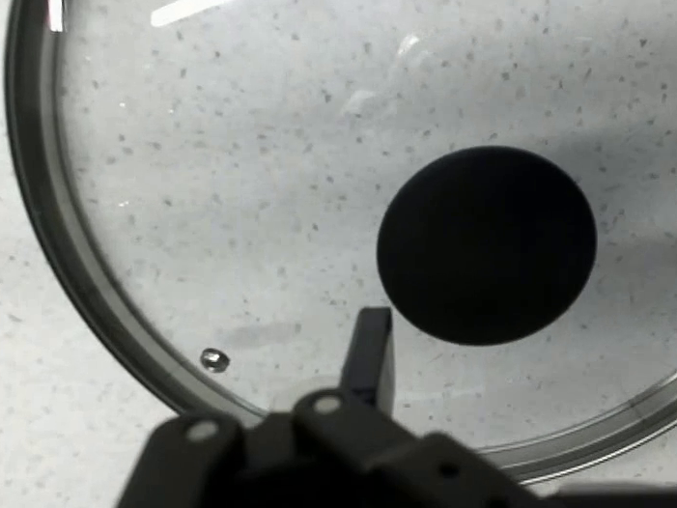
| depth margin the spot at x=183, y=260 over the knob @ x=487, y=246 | 3 in |
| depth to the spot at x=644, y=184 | 9 in |
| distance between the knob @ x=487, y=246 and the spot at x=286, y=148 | 4 in |
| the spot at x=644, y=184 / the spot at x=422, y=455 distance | 7 in |
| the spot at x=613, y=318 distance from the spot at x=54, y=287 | 8 in |
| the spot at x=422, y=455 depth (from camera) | 4 in |
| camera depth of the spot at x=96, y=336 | 10 in |
